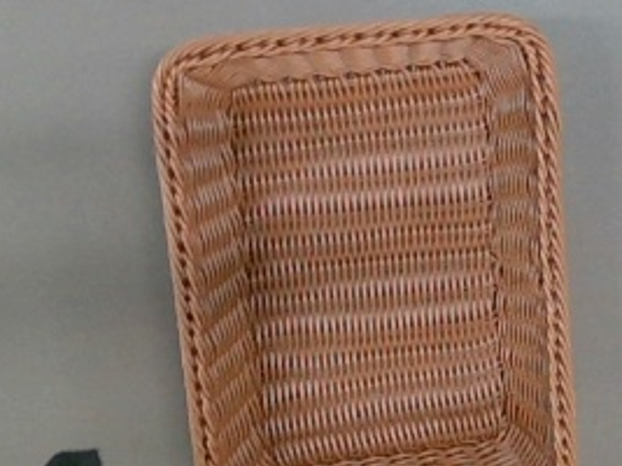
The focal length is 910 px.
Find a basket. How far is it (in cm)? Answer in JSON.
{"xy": [362, 175], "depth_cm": 59.9}
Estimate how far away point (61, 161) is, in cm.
59.4
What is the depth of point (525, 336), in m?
0.591
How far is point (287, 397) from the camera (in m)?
0.619
